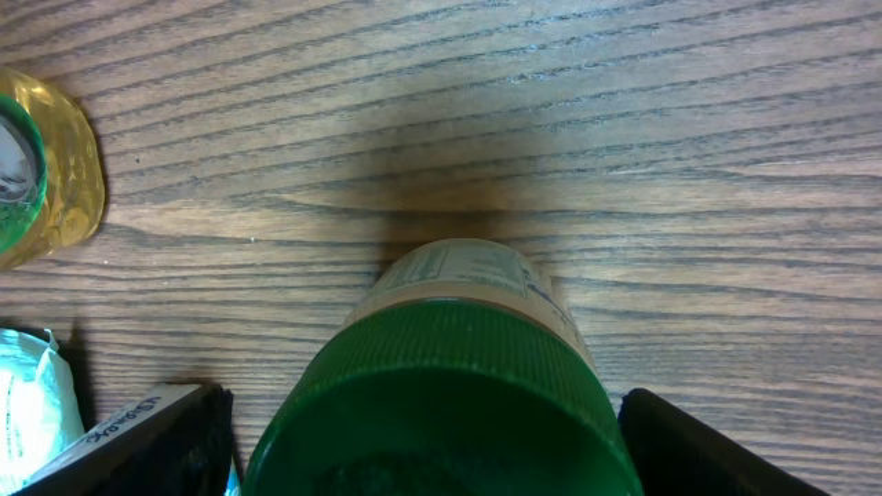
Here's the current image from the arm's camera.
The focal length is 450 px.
Along the gripper's forward direction, how far do the fingertips have left to the small oil bottle at (50,166)?
A) 110 millimeters
B) 58 millimeters
-> B)
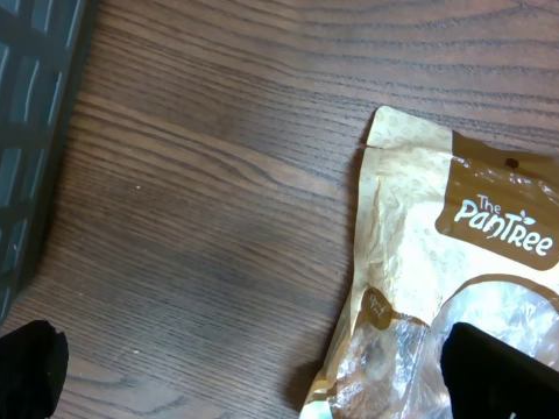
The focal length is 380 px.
Along the gripper's forward direction, how far do the fingertips have left to the tan PanTree snack bag at (485,234)?
A) 24 millimeters
B) 98 millimeters
C) 38 millimeters
D) 61 millimeters
-> B)
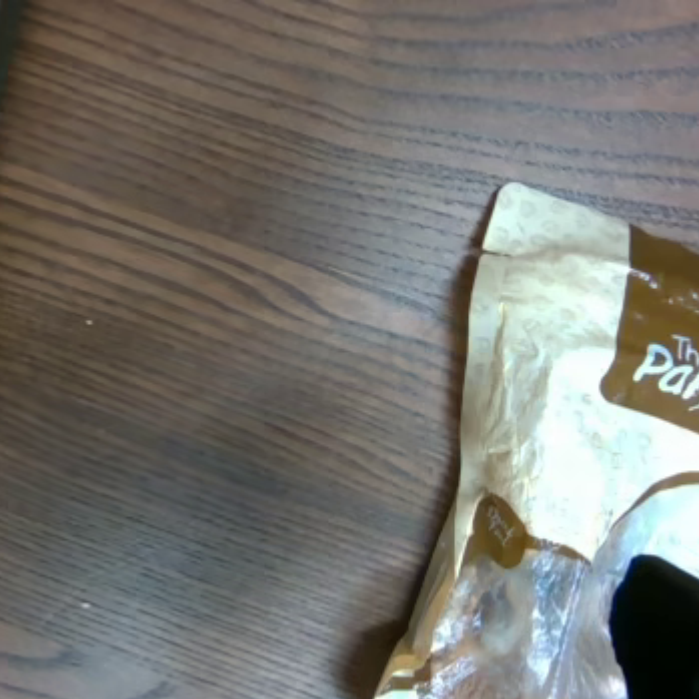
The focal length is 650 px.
Along the gripper's forward direction, how far do the fingertips have left to the tan PanTree snack bag at (685,379)?
A) 100 millimeters
B) 34 millimeters
C) 19 millimeters
D) 58 millimeters
-> A)
